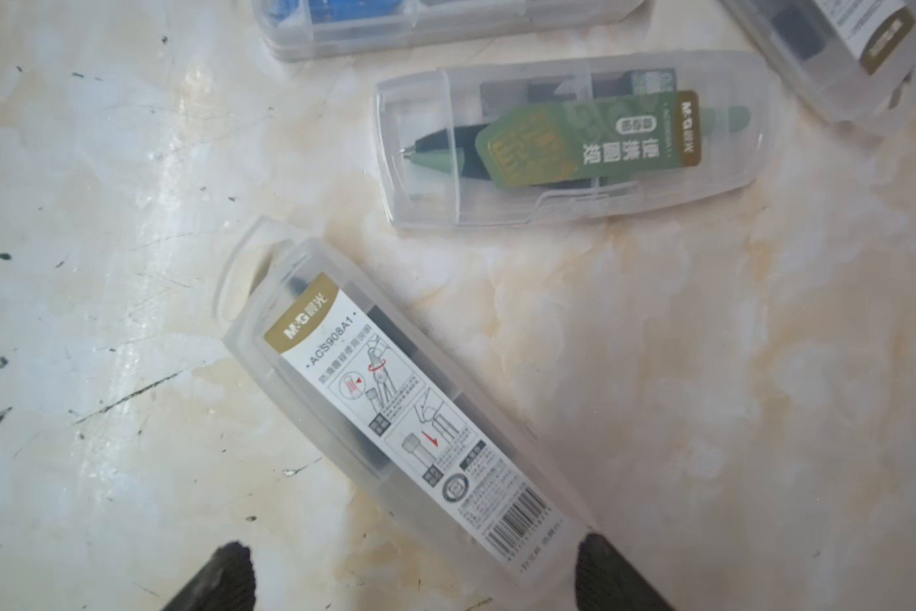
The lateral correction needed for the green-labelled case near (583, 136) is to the right.
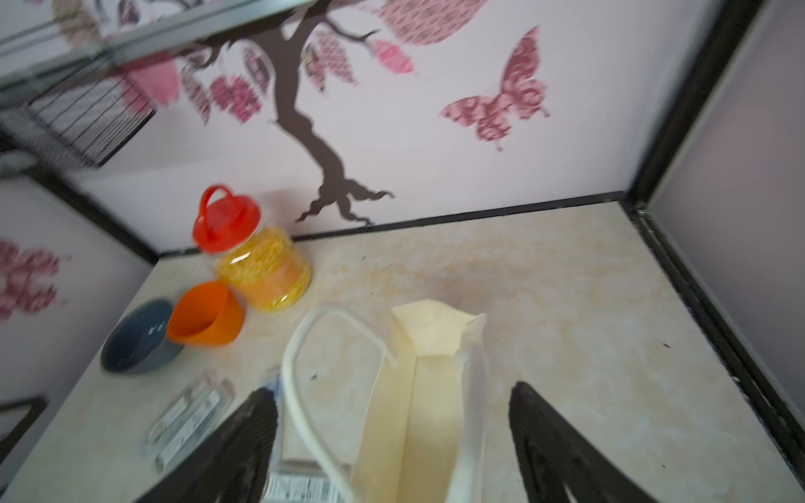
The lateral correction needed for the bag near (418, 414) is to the right.
